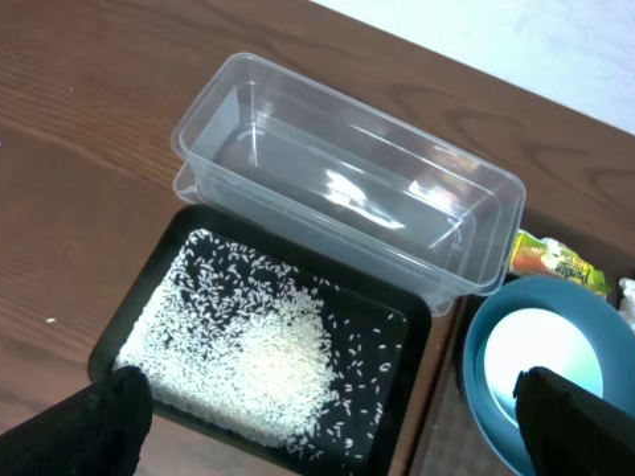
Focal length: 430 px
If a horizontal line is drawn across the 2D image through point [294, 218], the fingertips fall below it.
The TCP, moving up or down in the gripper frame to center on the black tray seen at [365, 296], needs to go 7.2in down.
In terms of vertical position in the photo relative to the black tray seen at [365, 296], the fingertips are further down.
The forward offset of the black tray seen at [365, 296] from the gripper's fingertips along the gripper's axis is 12.2in.
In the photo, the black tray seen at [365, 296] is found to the right of the gripper.
